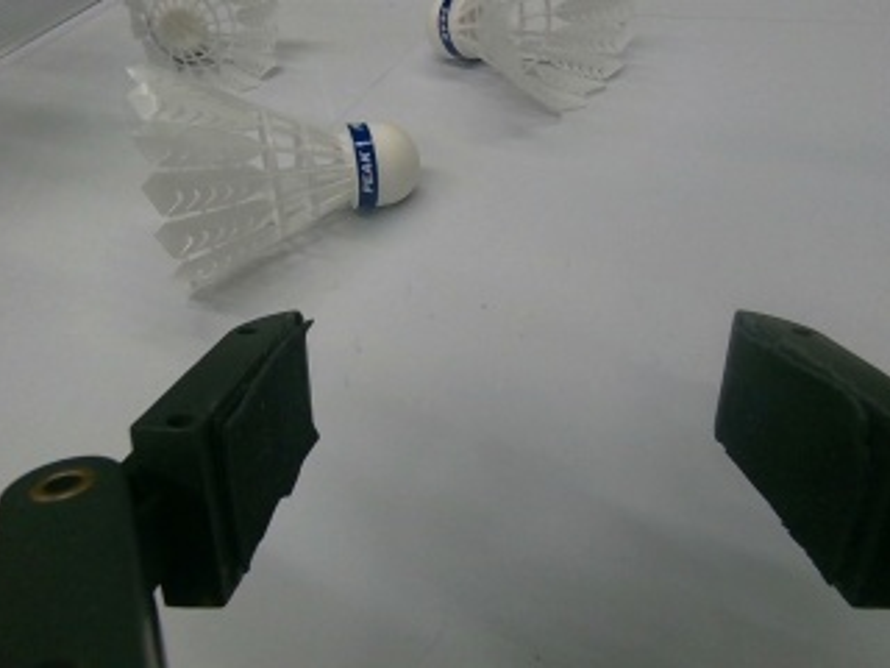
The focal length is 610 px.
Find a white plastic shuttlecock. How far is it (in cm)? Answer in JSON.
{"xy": [552, 43], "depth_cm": 22.7}
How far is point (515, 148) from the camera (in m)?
0.208
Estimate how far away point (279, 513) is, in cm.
13.2
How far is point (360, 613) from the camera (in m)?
0.116
